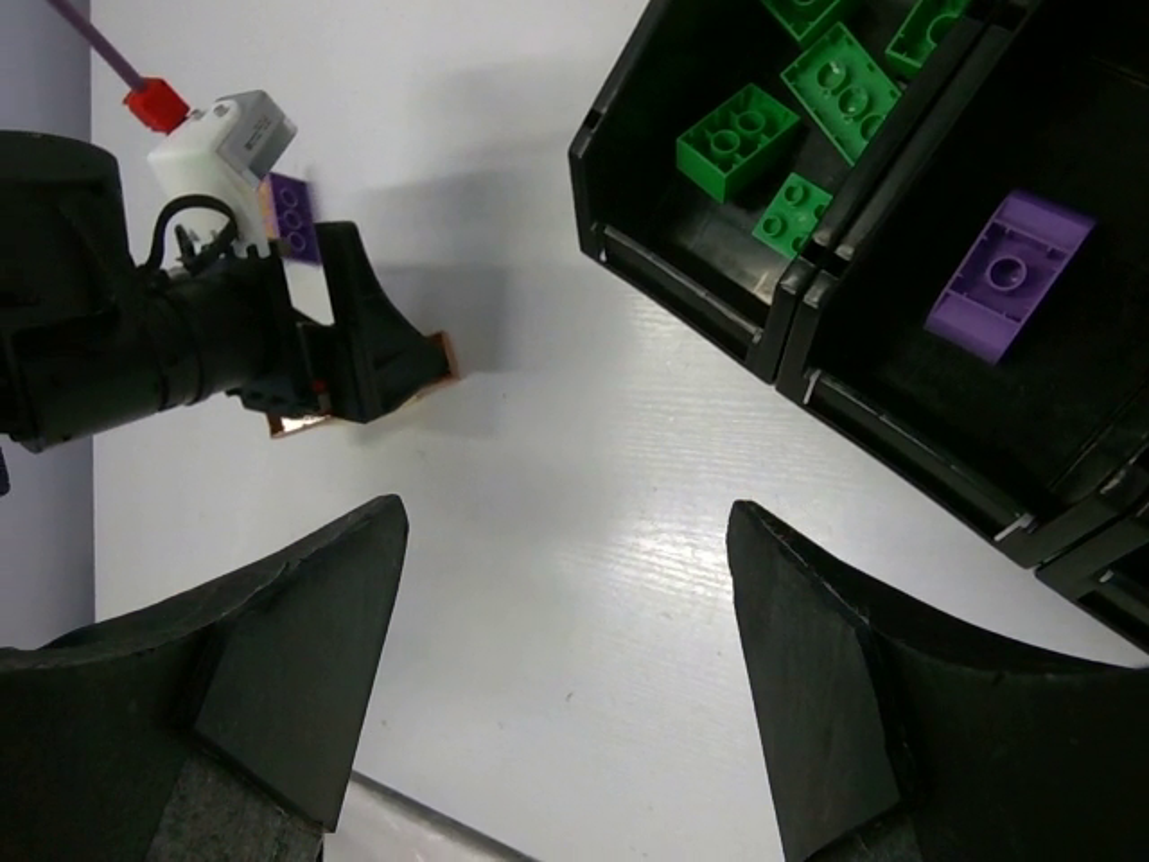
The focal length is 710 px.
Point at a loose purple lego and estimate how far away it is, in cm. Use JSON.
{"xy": [288, 212], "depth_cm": 47.7}
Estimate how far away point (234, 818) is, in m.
0.08
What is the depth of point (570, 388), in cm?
39.1
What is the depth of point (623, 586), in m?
0.38
